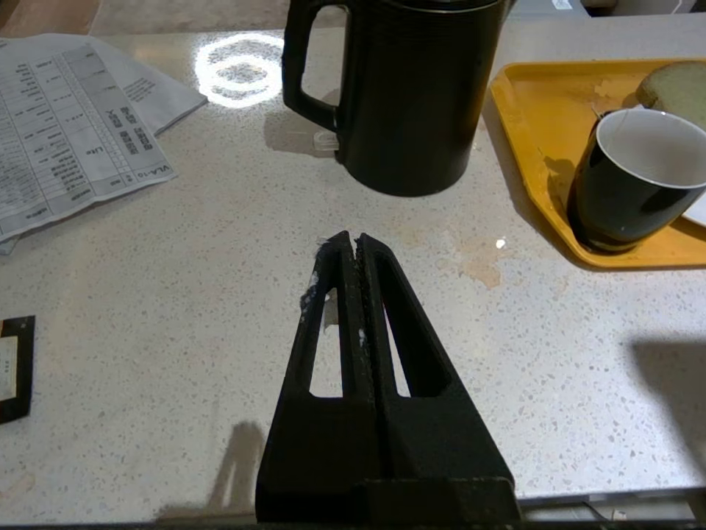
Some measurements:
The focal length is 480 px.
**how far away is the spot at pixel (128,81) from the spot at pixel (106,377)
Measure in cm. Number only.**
37.9

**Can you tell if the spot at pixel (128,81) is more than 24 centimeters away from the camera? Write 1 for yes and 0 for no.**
1

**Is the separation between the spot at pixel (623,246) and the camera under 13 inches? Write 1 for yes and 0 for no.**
0

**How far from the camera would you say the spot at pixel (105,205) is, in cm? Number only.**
45.1

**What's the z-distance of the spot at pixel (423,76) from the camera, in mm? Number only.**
392

